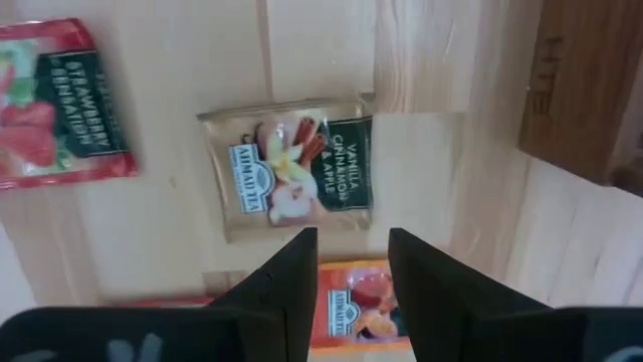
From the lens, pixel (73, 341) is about 1.4 in away.
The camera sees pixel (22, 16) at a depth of 5.0 in.
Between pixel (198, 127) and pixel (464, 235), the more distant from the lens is pixel (464, 235).
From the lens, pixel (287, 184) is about 6.0 in away.
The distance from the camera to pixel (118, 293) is 6.8 in.
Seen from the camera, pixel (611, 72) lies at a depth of 4.2 in.
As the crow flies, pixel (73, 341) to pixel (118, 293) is 6.5 in.
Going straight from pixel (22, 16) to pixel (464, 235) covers 8.6 in.
